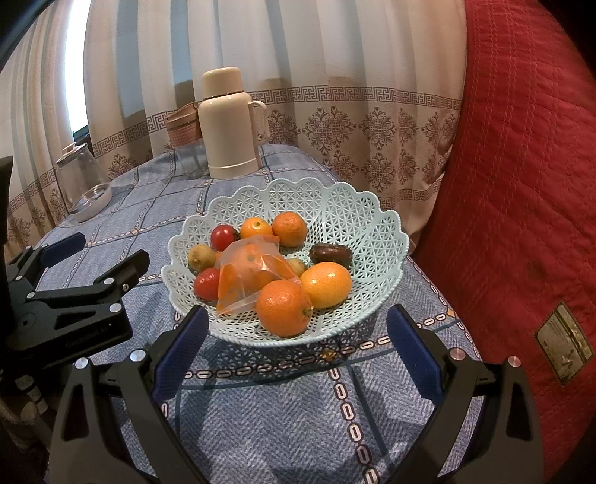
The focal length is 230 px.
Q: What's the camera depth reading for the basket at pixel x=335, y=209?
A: 26 cm
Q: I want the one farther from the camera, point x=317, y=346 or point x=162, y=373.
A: point x=317, y=346
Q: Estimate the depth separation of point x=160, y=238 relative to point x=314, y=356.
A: 15 cm
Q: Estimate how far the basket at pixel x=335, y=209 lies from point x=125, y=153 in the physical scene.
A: 73 cm
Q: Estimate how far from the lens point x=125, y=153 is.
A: 56 cm
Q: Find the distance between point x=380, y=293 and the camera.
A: 15 cm
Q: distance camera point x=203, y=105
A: 38 cm
